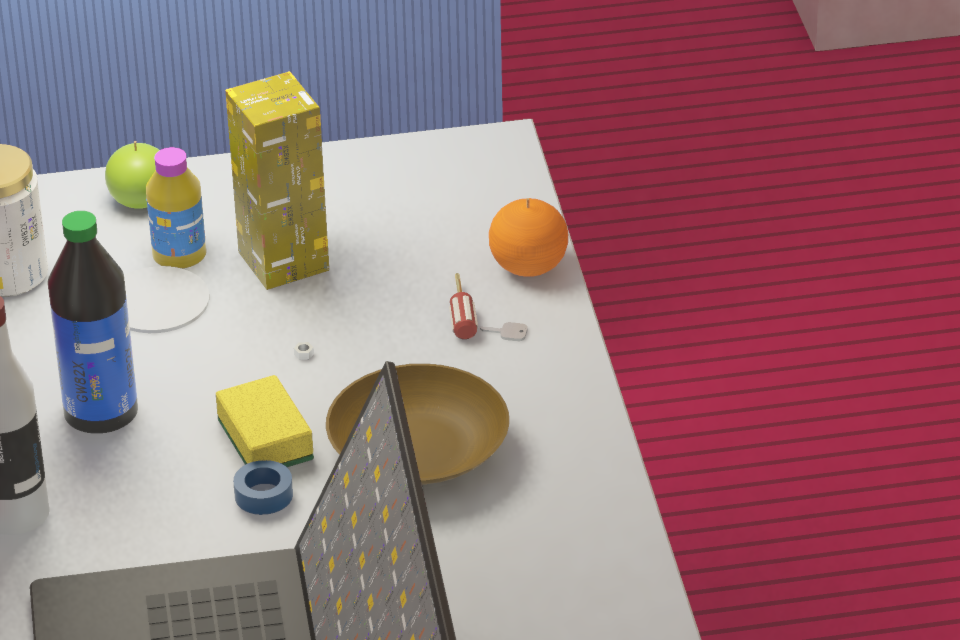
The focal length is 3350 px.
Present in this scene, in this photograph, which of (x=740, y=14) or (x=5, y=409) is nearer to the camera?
(x=5, y=409)

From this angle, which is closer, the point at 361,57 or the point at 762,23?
the point at 361,57

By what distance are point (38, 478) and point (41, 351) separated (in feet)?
0.814

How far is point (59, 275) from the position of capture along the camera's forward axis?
294.4cm

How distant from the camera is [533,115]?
4.516 metres

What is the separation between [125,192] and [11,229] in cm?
16.3

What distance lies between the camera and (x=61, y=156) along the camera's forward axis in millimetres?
3646

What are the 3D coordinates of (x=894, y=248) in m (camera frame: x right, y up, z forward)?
(0.527, 0.091, 4.263)

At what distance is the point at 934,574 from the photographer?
3.777 m

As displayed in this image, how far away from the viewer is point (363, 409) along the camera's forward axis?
110.35 inches

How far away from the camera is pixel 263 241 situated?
3.160 metres

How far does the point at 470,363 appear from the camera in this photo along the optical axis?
310.1 centimetres

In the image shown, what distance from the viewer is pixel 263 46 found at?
3.604 m

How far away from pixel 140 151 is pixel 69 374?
13.91 inches

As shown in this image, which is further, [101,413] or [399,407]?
[101,413]

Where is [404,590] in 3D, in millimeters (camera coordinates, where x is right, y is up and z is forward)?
(-59, -211, 2617)

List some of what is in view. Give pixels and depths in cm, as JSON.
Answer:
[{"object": "key", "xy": [509, 331], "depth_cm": 313.2}, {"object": "bottle", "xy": [175, 211], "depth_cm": 318.4}]

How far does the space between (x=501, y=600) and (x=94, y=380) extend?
433mm
